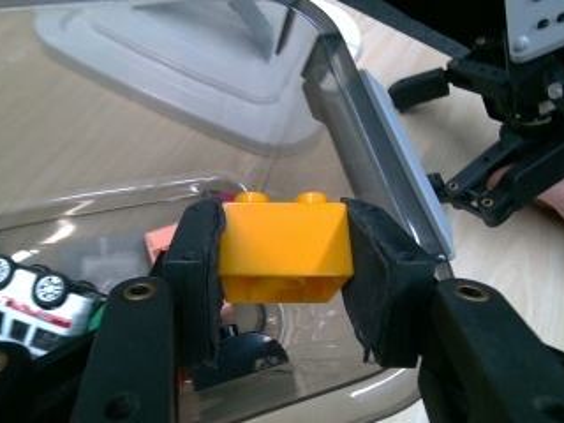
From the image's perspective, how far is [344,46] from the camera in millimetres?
157

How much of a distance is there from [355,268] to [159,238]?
145mm

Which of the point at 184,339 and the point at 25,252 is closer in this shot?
the point at 184,339

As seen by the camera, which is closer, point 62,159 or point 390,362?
point 390,362

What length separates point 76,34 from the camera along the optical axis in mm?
284

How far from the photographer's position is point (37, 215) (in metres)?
0.226

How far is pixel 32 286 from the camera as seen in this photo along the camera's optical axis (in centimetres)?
16.8

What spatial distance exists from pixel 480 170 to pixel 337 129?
0.390 feet

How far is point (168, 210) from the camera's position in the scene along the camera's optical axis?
0.245 meters

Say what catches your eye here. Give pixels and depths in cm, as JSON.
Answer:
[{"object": "orange brick", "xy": [284, 249], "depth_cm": 9.3}]

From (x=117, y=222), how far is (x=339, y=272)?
18.5cm

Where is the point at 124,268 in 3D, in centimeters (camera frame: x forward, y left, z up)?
(22.3, 9.5, -3.5)

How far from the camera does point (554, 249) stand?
0.292 m

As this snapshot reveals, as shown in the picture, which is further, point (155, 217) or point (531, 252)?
point (531, 252)

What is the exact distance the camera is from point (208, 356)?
76mm

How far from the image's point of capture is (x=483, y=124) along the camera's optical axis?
0.331m

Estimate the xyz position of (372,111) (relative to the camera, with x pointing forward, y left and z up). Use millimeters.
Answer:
(148, -34, 38)

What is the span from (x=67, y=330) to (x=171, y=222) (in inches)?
3.64
